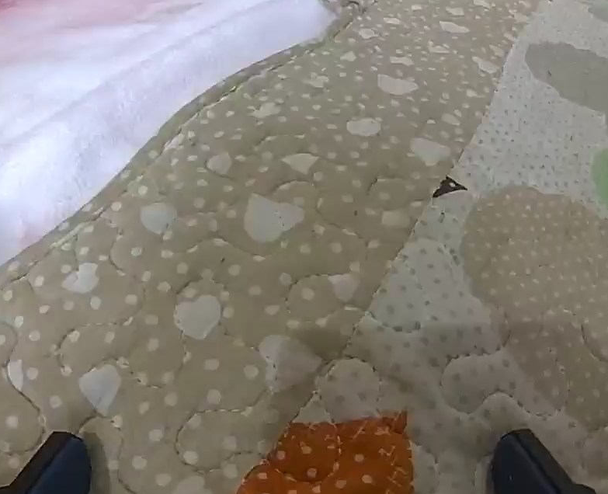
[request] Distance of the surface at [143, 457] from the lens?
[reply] 0.095 m
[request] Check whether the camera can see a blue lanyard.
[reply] No
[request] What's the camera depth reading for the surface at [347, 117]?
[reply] 0.180 m
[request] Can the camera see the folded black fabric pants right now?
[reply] No
